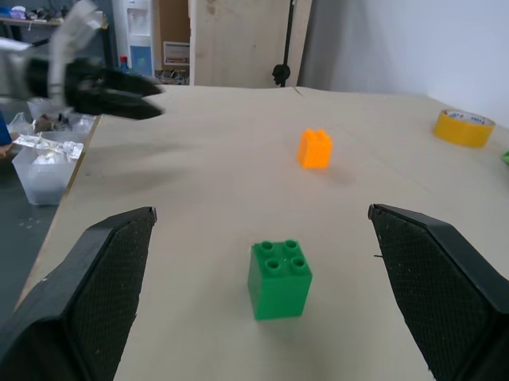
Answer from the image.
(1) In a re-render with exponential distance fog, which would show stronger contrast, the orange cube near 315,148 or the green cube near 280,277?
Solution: The green cube
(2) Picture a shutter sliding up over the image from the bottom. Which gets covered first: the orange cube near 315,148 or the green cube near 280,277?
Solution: The green cube
